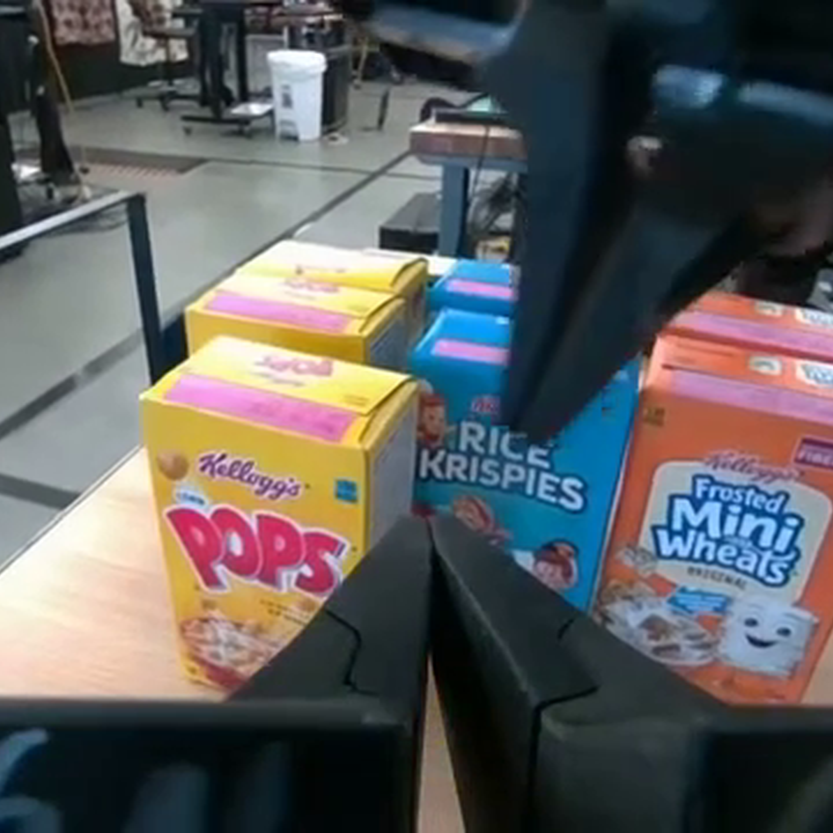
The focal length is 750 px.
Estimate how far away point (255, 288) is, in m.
0.283
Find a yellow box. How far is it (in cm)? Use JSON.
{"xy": [311, 315], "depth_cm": 26.2}
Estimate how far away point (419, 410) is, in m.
0.250
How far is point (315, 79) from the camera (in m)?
5.278
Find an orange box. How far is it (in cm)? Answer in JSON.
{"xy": [769, 450], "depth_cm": 21.5}
